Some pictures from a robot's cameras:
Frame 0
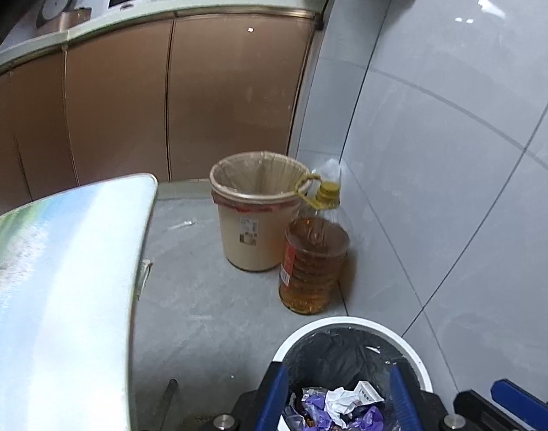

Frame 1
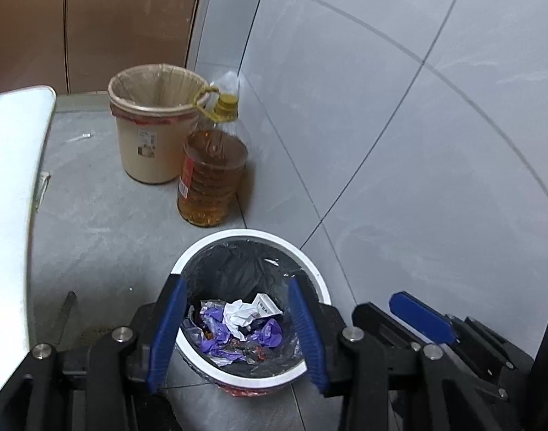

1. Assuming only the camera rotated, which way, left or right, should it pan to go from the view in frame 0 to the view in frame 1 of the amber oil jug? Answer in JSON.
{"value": "right"}
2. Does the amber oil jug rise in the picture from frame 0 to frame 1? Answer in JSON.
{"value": "yes"}
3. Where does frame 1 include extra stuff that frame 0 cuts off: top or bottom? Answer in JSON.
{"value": "bottom"}
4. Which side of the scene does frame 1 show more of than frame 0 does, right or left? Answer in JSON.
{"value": "right"}
